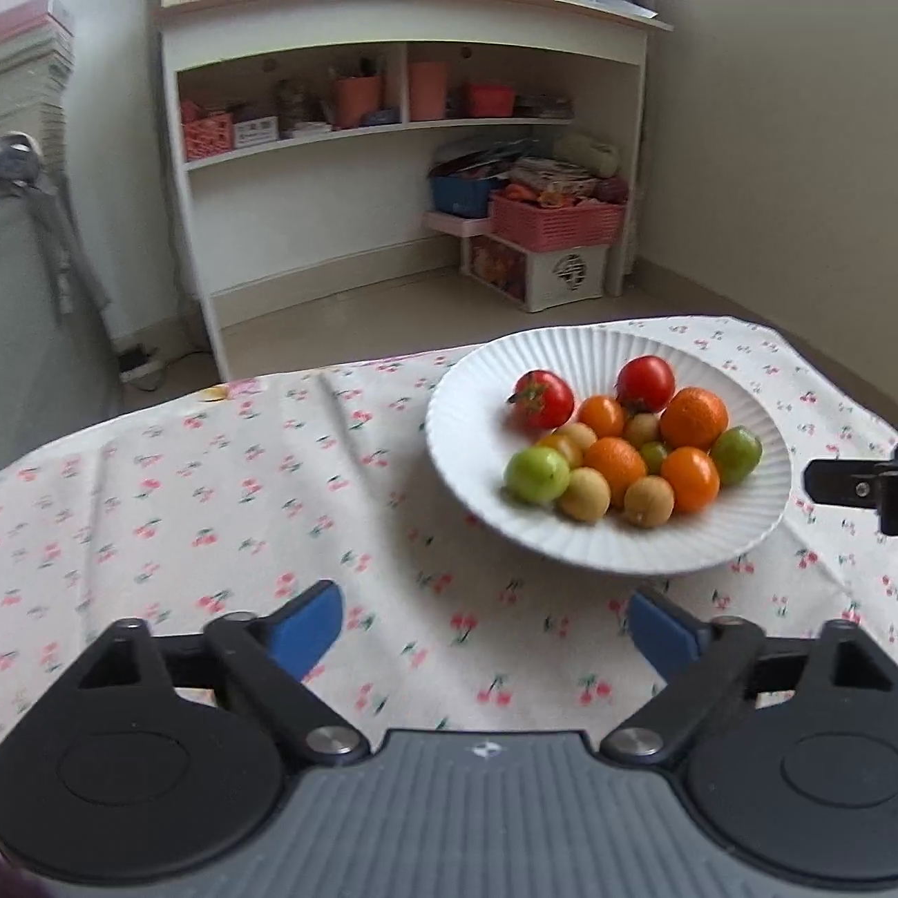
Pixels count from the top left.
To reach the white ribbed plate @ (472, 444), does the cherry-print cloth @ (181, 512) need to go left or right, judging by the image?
right
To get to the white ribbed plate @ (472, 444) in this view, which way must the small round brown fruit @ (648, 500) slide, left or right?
left
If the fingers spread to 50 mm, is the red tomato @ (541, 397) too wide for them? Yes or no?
no
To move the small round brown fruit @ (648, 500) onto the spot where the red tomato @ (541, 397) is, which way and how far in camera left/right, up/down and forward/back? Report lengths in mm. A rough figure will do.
left: 48 / up: 56 / forward: 45
